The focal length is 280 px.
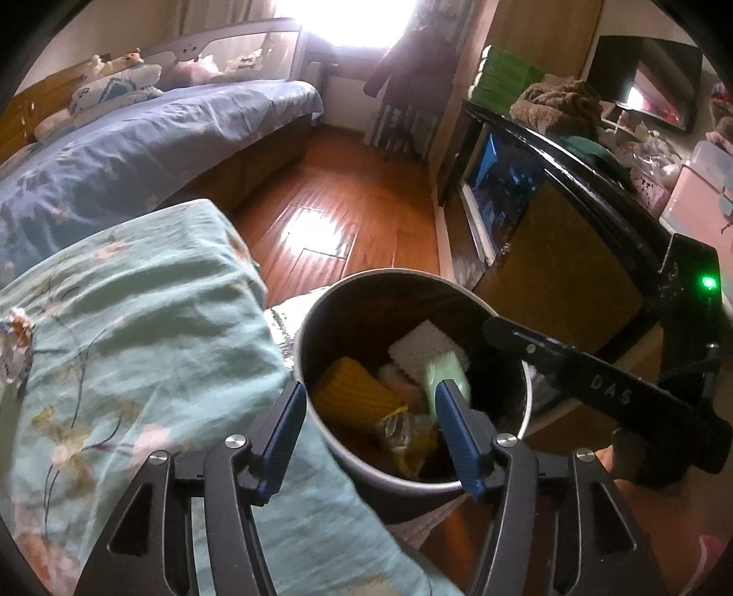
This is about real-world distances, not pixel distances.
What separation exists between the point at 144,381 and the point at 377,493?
16.1 cm

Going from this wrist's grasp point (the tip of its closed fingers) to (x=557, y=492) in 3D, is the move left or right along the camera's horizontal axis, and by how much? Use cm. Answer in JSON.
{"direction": "right", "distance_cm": 5.7}

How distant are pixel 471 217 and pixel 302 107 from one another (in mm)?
1048

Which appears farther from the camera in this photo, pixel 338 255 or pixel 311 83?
pixel 311 83

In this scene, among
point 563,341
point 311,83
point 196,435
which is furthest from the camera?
point 311,83

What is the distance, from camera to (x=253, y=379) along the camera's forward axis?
0.503 feet

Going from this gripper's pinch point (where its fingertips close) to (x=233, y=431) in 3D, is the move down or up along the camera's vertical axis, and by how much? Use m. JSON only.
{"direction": "down", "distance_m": 0.027}

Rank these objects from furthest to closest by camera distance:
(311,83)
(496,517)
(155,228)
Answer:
(311,83)
(155,228)
(496,517)

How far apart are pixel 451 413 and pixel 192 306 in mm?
175

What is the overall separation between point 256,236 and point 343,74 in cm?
183.1

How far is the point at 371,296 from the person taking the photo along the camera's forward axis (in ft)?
0.884

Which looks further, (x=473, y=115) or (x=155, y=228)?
(x=473, y=115)

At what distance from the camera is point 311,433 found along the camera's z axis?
0.145m

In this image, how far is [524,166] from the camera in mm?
531

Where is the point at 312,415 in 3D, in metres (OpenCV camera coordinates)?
(-0.035, 0.060, 0.159)

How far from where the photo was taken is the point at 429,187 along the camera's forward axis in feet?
5.409

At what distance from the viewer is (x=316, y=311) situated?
219mm

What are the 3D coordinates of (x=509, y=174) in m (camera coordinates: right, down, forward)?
(0.371, -0.375, 0.627)

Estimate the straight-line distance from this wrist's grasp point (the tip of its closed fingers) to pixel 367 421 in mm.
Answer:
118

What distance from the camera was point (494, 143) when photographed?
0.751 m

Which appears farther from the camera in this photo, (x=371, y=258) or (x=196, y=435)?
(x=371, y=258)

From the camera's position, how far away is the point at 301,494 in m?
0.119

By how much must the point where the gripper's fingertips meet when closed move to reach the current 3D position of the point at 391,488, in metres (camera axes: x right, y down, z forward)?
(0.012, 0.068, 0.014)

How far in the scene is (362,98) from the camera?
1.835 m

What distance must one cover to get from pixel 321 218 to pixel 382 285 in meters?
0.982

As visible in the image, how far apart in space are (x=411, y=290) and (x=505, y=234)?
46.5 centimetres

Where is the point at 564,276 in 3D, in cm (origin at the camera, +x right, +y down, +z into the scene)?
(28.1, -5.5, 33.9)
